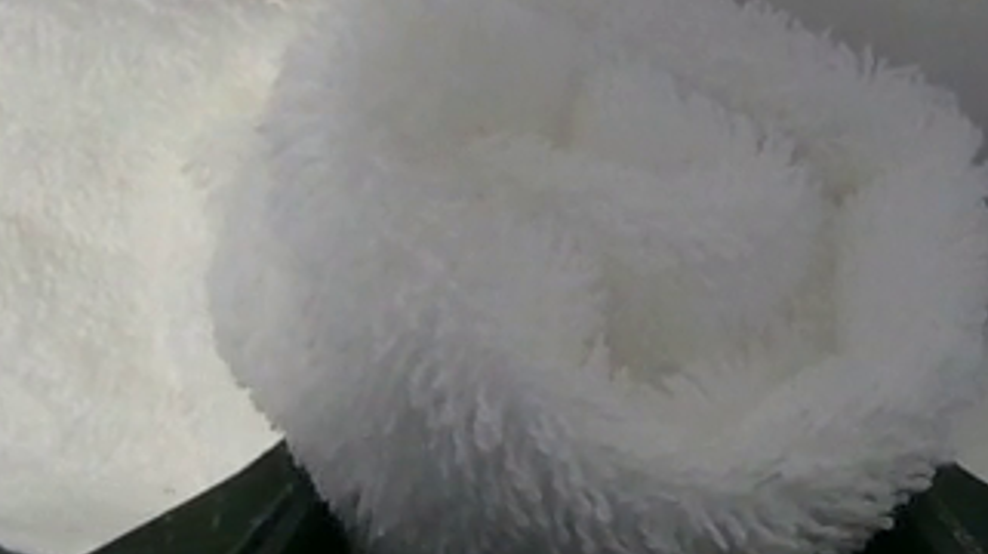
Is the white towel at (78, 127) less than 100 millimetres away from the gripper tips or not? Answer yes or no.
yes

